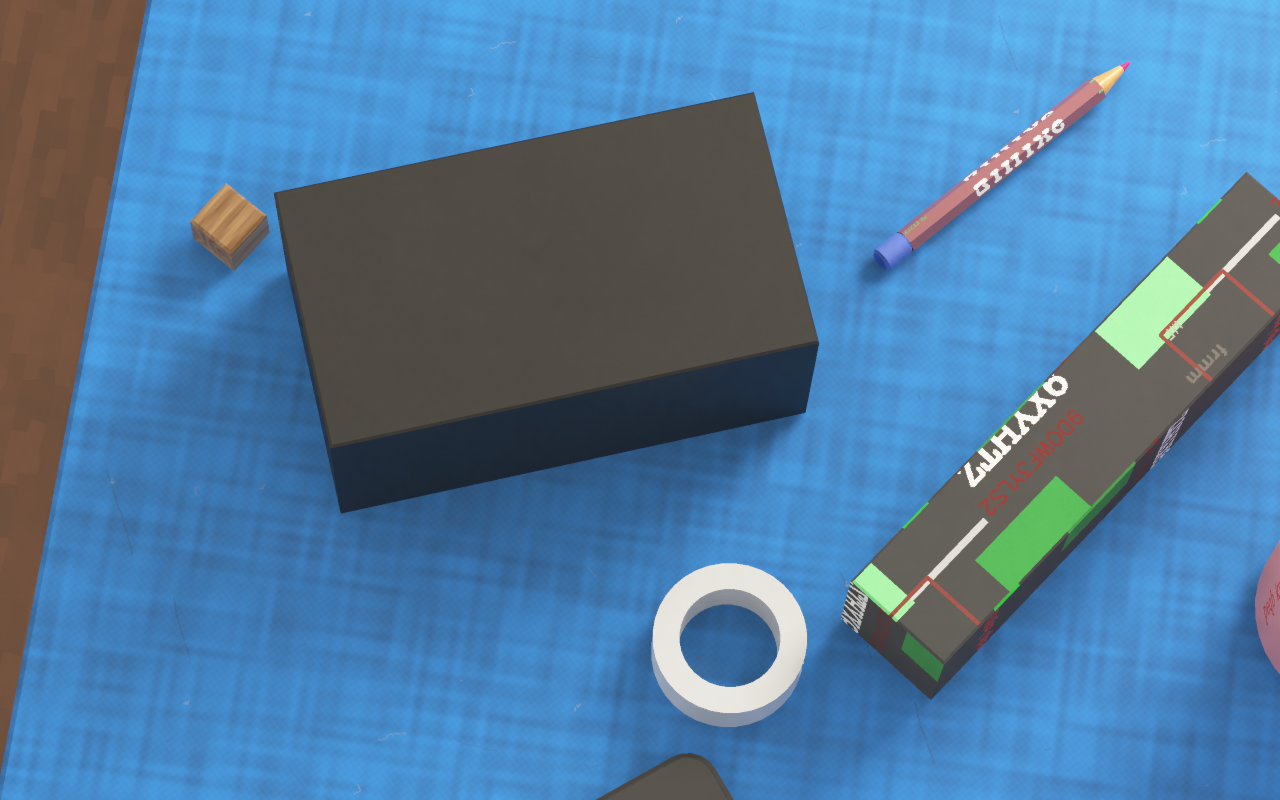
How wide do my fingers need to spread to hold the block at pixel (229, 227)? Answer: About 0.02 meters.
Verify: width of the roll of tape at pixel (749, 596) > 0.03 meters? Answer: Yep.
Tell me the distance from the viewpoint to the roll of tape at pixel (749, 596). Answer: About 1.34 meters.
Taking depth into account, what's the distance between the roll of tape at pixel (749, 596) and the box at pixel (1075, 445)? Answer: About 0.11 meters.
